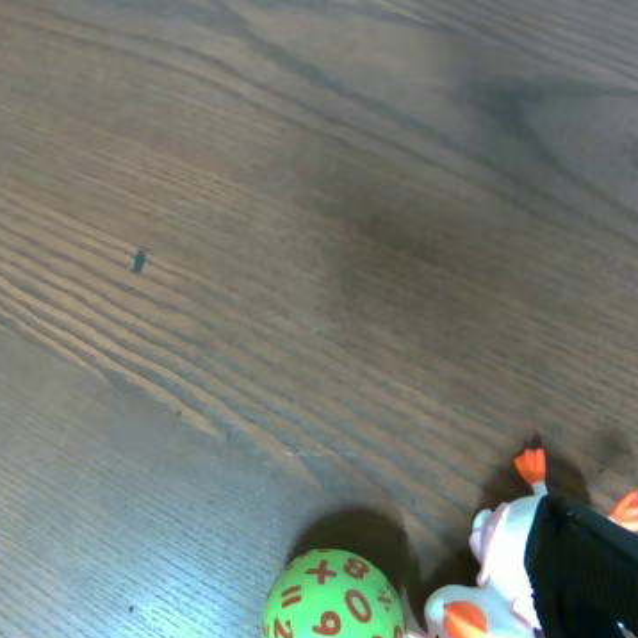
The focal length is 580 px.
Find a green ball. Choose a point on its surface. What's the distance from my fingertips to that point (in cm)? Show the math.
Where the fingertips would meet: at (237, 527), depth ~ 9.5 cm
Green ball: at (332, 599), depth ~ 25.2 cm
Forward = object depth - fingertip depth = 25.2 - 9.5 = 15.7 cm
Right of the fingertips ~ 4.0 cm
Down from the fingertips ~ 8.8 cm
Distance = sqrt(forward**2 + right**2 + down**2) = sqrt(15.7**2 + 4.0**2 + 8.8**2) = 18.4 cm
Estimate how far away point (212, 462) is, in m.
0.326
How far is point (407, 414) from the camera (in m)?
0.318
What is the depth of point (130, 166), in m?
0.371
